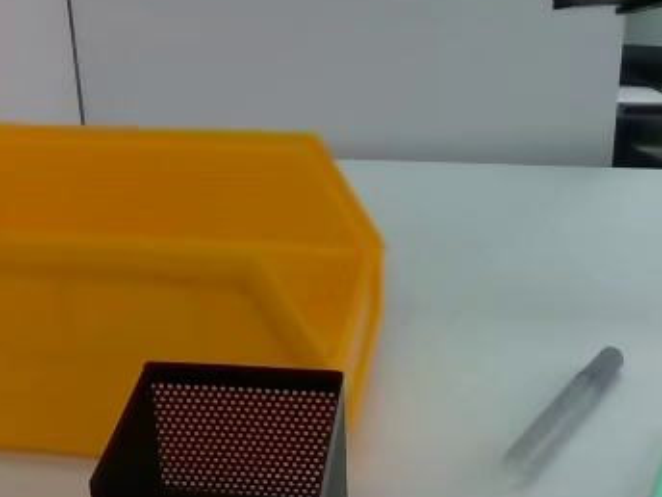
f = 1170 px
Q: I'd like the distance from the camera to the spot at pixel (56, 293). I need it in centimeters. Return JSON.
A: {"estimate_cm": 50}
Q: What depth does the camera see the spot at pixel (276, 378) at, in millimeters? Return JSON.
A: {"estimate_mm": 412}
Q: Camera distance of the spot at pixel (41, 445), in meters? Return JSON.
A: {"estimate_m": 0.55}
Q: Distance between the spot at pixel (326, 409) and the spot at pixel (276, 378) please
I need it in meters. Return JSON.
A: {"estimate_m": 0.02}
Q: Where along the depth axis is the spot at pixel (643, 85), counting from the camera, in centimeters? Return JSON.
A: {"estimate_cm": 256}
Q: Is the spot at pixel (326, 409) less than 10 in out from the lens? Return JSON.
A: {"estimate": false}
